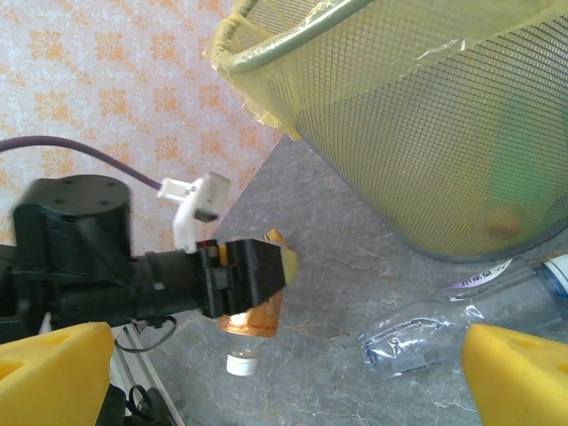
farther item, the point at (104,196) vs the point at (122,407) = The point at (122,407).
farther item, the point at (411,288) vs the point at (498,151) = The point at (411,288).
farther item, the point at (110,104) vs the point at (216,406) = The point at (110,104).
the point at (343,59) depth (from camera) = 0.18 metres.
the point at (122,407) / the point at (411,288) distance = 0.35 metres.
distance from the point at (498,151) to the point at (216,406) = 0.42 metres.
